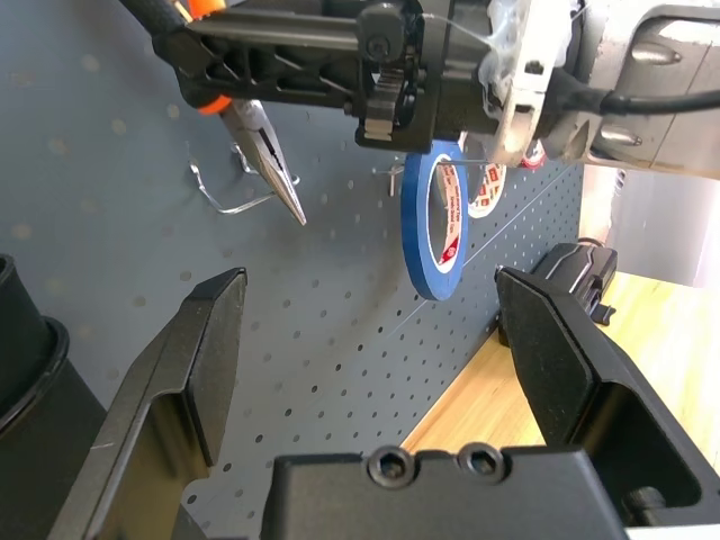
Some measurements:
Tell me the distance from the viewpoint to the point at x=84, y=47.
16.4 centimetres
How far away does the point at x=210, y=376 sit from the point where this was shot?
9.4 centimetres
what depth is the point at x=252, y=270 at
23.9 centimetres
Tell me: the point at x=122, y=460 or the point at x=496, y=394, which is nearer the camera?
The point at x=122, y=460
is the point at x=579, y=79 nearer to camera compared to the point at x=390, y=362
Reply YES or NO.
YES
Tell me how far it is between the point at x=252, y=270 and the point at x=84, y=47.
12.1 centimetres
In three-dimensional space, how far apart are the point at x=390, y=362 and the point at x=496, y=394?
14.6 centimetres
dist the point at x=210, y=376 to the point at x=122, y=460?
2.8 centimetres
